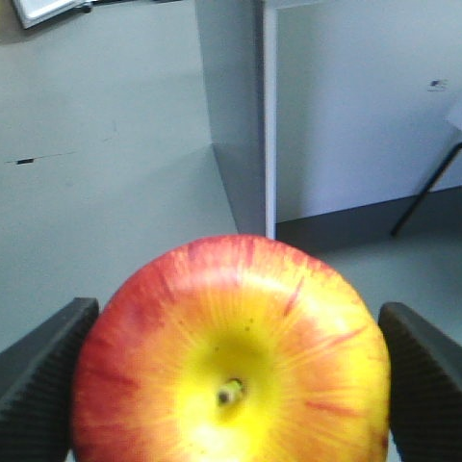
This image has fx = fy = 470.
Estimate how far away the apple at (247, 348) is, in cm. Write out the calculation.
Actual size ≈ 6.6 cm
Endpoints: (82, 348), (386, 348)
Size in pixels = 386 - 82 = 304 px
Depth = focal length * actual size / size in pixels = 470 * 6.6 / 304 = 10.2 cm
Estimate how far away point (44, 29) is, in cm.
257.8
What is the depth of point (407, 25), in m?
1.133
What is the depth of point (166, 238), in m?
1.591
